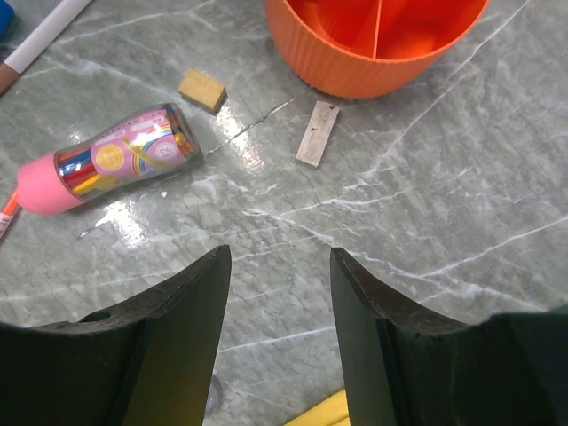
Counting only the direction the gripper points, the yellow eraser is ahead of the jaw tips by 18 cm.
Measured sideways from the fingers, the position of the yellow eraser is 7 cm left.
